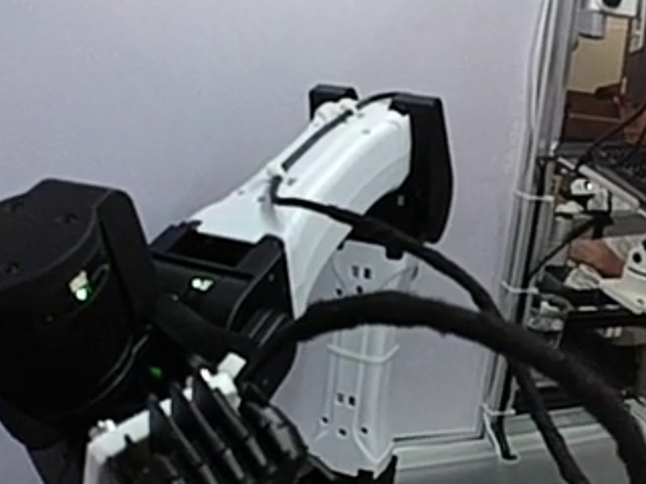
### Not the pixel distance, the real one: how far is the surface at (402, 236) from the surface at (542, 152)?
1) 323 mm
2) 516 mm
1)

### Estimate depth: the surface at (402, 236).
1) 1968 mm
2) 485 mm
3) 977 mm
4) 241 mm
2)

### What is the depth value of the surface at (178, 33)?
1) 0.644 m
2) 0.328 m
1)

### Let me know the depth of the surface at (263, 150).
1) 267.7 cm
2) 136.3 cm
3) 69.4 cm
3)

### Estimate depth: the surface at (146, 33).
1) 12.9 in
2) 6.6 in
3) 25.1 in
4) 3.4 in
3)

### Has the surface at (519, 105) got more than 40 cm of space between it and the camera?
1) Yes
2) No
1)

